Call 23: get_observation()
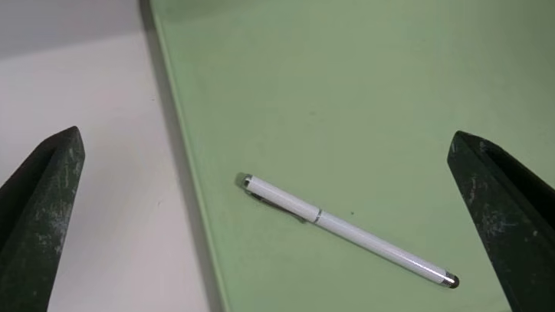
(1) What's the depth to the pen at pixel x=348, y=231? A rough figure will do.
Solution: Roughly 288 mm from the viewpoint.
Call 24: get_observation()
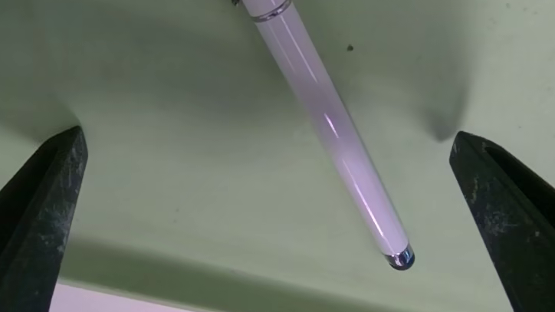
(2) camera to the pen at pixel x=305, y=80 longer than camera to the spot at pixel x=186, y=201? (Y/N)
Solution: N
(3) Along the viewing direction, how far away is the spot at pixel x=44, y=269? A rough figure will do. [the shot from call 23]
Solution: The spot at pixel x=44, y=269 sits about 92 mm away.
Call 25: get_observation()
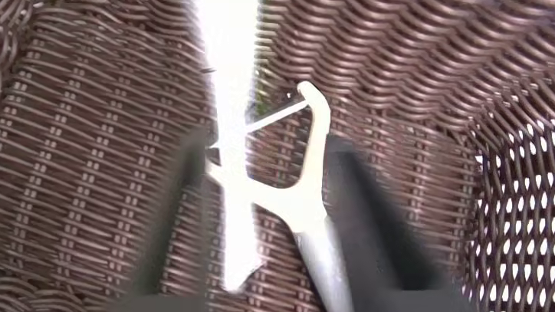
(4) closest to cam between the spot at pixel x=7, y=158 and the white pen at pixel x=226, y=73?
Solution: The spot at pixel x=7, y=158 sits closer.
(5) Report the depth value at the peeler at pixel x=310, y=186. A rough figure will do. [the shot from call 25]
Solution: It's about 227 mm away.
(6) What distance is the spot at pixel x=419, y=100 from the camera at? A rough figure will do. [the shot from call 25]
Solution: 244 mm, roughly.
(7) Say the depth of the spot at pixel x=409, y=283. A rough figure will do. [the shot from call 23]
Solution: Maybe 296 mm.
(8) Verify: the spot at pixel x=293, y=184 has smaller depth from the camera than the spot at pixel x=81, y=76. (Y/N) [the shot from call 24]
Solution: N
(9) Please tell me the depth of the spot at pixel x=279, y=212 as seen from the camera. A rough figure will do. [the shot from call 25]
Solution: About 223 mm from the camera.
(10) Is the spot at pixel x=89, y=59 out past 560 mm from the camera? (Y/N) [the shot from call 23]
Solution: N
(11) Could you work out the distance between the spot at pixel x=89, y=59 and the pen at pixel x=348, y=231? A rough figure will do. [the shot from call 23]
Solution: Straight line: 183 mm.
